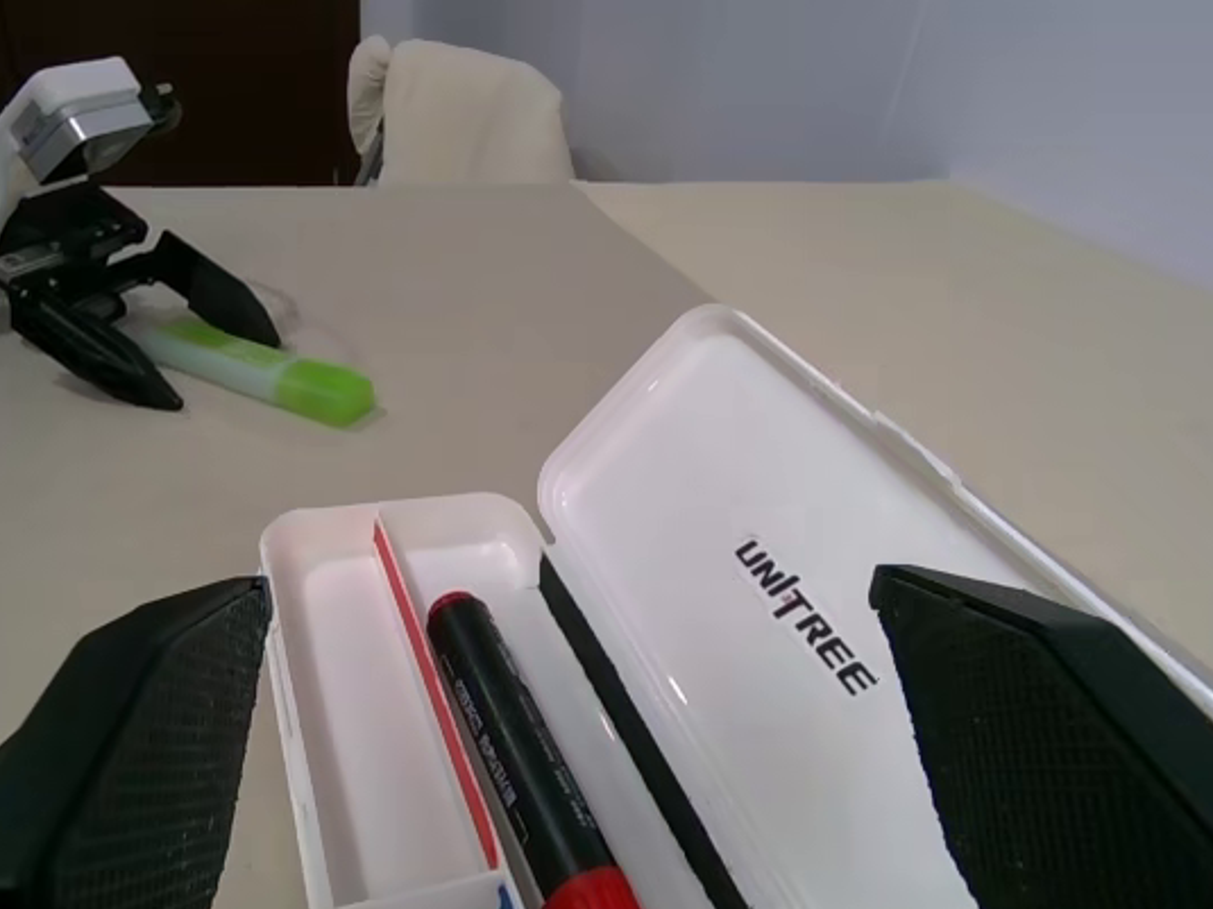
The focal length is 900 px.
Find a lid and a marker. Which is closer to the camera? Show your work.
Lid: at (728, 497), depth ≈ 26.3 cm
Marker: at (592, 907), depth ≈ 19.7 cm
Compare the depths: 19.7 < 26.3
Closer: marker
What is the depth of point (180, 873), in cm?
7.4
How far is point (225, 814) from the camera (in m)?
0.088
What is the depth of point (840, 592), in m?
0.228
